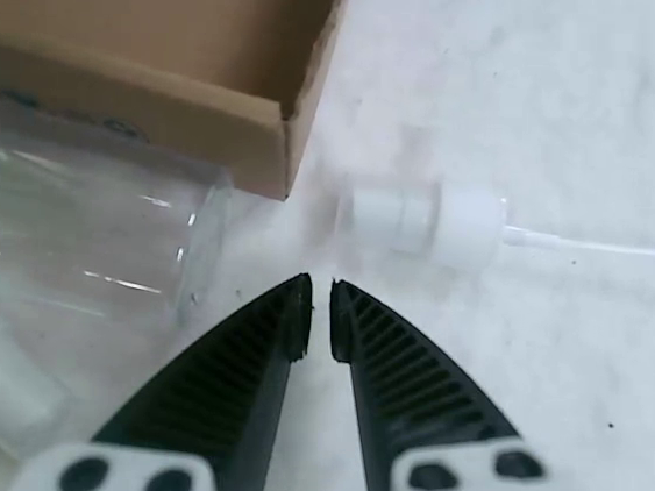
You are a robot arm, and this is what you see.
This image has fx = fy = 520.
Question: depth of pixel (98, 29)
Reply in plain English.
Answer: The depth at pixel (98, 29) is 6.6 inches.

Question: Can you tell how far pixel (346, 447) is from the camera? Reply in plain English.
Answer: In camera coordinates, pixel (346, 447) has a depth of 5.7 inches.

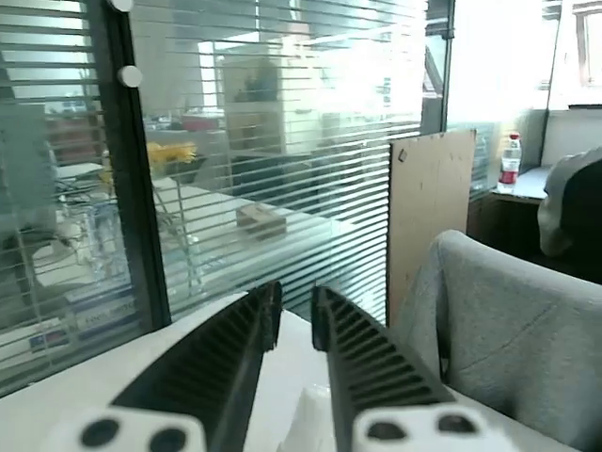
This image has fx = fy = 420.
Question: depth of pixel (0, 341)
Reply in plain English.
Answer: The depth at pixel (0, 341) is 24.0 inches.

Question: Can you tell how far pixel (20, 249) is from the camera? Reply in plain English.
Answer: In camera coordinates, pixel (20, 249) has a depth of 23.7 inches.

